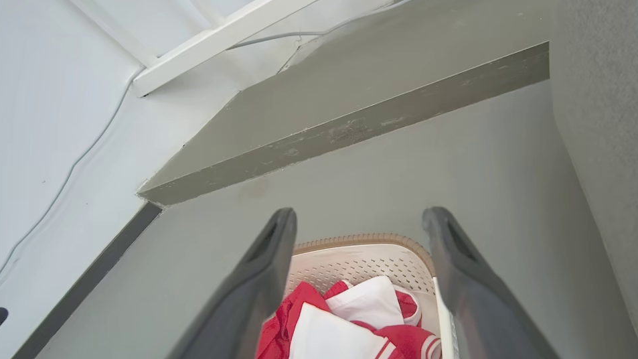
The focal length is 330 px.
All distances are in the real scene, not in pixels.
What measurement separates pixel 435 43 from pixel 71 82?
718mm

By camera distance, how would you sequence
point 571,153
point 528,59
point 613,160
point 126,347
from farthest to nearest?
point 126,347, point 528,59, point 571,153, point 613,160

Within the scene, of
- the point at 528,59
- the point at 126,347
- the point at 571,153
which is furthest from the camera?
the point at 126,347

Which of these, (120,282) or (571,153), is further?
(120,282)

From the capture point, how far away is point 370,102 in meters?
0.585

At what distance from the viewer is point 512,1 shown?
53.5 centimetres

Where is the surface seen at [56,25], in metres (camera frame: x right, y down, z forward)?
(-0.491, -0.288, 0.648)

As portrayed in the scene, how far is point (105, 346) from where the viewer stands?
0.724 meters

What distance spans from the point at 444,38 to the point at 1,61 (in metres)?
0.806

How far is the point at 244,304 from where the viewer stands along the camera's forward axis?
7.5cm

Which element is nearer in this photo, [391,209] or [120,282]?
[391,209]

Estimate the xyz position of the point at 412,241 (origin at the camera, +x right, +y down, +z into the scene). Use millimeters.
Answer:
(94, 62, 320)

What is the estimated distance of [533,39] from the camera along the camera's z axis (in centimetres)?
46.5

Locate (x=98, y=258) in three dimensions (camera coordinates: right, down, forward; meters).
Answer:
(-0.557, 0.200, 0.871)

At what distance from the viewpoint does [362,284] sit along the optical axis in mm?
407

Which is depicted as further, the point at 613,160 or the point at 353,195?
the point at 353,195

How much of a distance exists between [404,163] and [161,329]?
1.869 feet

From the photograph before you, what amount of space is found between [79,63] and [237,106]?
325 mm

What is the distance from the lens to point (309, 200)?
24.82 inches

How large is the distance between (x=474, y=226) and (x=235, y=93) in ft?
2.287

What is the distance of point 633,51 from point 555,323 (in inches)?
11.36

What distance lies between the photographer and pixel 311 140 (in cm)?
65.8

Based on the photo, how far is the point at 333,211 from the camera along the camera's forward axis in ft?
1.921
